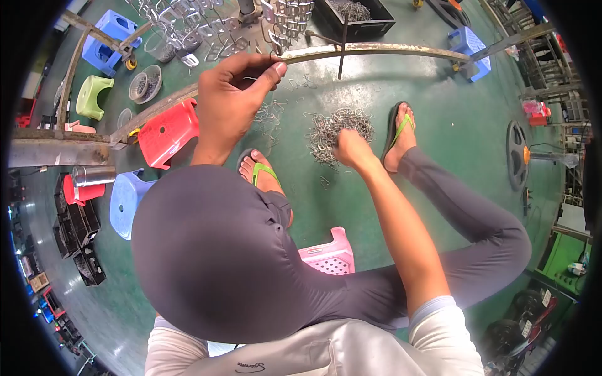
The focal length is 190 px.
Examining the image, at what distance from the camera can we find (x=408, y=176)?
1.749 ft

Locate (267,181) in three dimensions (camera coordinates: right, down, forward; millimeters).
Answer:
(-105, -15, 550)

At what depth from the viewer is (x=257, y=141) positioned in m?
0.59

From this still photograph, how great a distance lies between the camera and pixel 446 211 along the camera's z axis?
1.266 ft

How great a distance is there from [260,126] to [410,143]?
18.94 inches

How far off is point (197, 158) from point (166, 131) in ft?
1.43

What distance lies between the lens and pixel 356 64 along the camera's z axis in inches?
22.94

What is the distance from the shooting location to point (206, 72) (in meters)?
0.16

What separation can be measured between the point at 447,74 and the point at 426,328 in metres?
1.00

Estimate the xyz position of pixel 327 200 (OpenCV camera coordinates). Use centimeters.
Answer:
(7.9, 4.9, 63.6)

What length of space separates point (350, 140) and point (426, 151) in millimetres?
442

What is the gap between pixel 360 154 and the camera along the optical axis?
0.39 metres

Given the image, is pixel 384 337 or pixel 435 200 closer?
pixel 384 337

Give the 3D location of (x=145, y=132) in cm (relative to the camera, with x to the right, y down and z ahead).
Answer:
(-53.4, -18.0, 46.7)

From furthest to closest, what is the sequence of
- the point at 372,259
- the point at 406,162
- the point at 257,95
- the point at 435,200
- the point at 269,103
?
1. the point at 372,259
2. the point at 269,103
3. the point at 406,162
4. the point at 435,200
5. the point at 257,95

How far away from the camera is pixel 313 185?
0.62m

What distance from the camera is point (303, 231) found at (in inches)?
24.96

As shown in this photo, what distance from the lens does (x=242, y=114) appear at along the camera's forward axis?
0.19 metres

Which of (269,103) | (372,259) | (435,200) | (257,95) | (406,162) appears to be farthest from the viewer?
(372,259)

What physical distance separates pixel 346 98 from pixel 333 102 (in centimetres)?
5.3

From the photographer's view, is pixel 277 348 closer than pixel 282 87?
Yes

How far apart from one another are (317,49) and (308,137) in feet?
0.92
